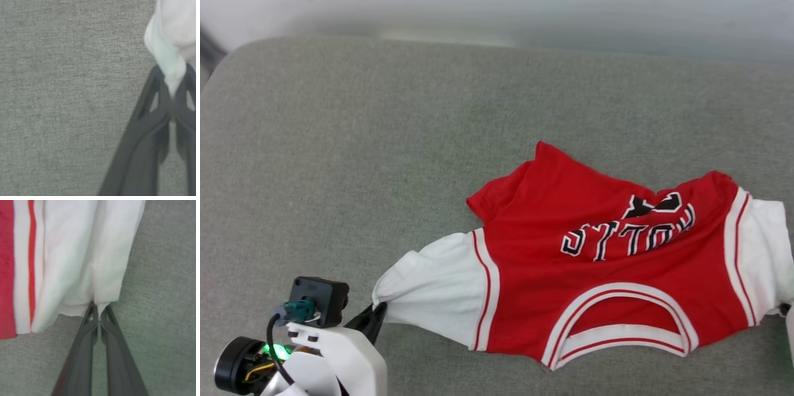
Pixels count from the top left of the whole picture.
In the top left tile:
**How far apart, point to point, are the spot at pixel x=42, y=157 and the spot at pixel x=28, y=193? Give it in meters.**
0.021m

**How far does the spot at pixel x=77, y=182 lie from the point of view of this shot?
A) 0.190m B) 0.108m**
A

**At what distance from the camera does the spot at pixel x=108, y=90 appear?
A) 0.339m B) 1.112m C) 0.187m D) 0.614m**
C

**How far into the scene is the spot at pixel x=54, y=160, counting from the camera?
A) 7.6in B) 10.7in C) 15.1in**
A

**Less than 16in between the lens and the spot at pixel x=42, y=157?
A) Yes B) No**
A

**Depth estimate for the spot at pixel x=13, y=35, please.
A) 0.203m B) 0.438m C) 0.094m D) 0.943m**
A

